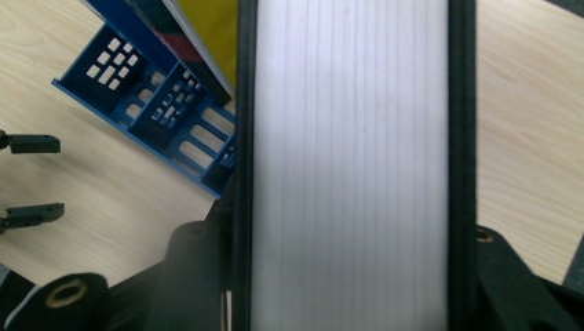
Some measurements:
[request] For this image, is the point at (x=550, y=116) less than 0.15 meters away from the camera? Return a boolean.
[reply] false
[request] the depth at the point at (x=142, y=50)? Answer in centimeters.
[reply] 29.8 centimeters
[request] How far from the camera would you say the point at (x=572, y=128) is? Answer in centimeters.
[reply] 35.6 centimeters
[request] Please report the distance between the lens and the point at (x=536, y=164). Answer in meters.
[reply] 0.352 meters
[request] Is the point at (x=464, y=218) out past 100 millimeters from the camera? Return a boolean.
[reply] false
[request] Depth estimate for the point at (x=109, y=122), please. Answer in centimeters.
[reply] 27.0 centimeters
